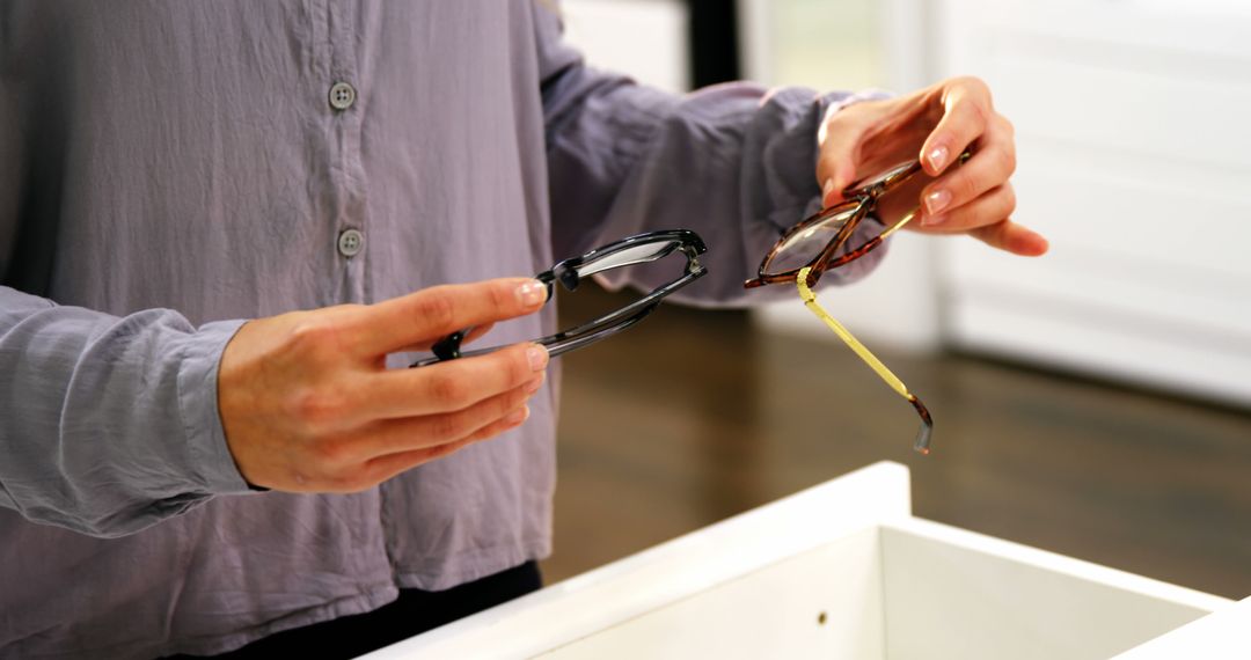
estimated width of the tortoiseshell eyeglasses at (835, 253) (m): 0.13
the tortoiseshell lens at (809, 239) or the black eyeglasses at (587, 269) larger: black eyeglasses
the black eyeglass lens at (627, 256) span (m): 0.05
